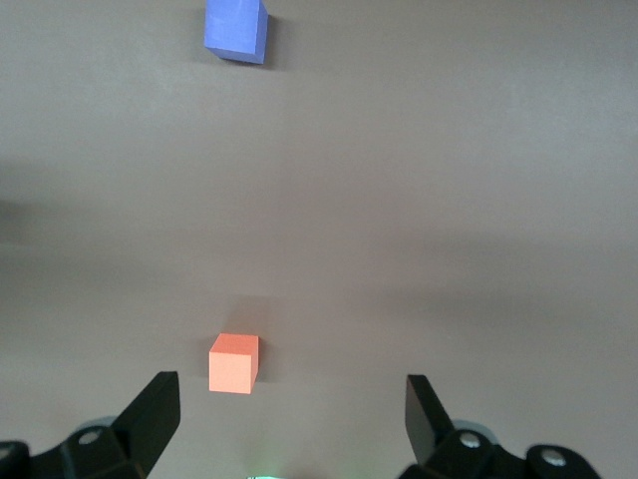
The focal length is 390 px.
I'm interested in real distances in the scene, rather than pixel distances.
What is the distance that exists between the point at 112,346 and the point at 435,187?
1.803 feet

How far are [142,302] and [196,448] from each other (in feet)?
0.903

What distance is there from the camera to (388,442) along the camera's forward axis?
64.3 centimetres

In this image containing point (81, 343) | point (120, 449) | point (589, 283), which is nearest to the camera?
point (120, 449)

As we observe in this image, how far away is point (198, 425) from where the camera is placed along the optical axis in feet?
2.102

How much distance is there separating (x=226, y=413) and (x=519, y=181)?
57.6 cm

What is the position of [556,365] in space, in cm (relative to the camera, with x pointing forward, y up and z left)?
(60.1, -19.6, -37.0)

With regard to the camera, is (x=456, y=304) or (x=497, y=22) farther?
(x=456, y=304)

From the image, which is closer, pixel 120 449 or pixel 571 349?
pixel 120 449

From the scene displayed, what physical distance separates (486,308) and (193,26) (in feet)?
1.854

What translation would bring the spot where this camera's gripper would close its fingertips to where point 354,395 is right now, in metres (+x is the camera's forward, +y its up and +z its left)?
(0.457, -0.190, -0.064)

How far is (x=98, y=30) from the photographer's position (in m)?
0.491

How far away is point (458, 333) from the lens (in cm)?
59.0

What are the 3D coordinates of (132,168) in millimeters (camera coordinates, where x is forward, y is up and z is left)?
(534, 101, 264)

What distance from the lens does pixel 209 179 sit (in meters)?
0.536

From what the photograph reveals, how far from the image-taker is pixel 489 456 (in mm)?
99

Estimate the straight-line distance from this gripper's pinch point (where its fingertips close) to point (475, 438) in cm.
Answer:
8.0

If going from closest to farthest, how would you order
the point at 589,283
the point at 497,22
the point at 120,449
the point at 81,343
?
the point at 120,449 → the point at 497,22 → the point at 589,283 → the point at 81,343

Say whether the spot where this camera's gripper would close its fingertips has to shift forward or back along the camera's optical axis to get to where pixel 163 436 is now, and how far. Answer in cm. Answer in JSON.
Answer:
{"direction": "back", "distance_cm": 2.9}

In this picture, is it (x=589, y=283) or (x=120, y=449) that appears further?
(x=589, y=283)

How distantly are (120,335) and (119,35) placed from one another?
0.431 meters

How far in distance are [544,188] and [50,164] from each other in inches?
27.16

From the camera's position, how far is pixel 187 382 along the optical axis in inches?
24.40

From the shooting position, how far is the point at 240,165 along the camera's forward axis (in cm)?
53.1

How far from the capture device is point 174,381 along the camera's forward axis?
156 mm

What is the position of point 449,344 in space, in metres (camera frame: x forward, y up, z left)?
(0.595, -0.160, -0.197)

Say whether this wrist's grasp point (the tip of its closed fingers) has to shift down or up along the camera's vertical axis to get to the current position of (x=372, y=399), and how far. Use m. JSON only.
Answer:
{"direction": "down", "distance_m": 0.197}
